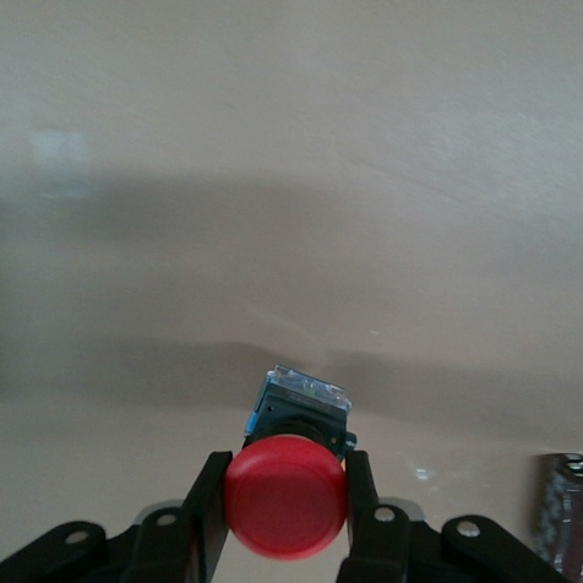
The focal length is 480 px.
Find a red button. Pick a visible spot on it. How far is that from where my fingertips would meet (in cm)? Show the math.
Where the fingertips would meet: at (288, 478), depth ~ 16.4 cm
Red button: at (285, 484), depth ~ 14.1 cm
Ahead = object depth - fingertip depth = 14.1 - 16.4 = -2.3 cm
Right of the fingertips ~ 0.1 cm
Down from the fingertips ~ -0.7 cm
Total distance = sqrt(ahead**2 + right**2 + down**2) = sqrt((-2.3)**2 + 0.1**2 + (-0.7)**2) = 2.4 cm
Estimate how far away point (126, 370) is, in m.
0.256
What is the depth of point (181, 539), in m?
0.108
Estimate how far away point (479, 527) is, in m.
0.107
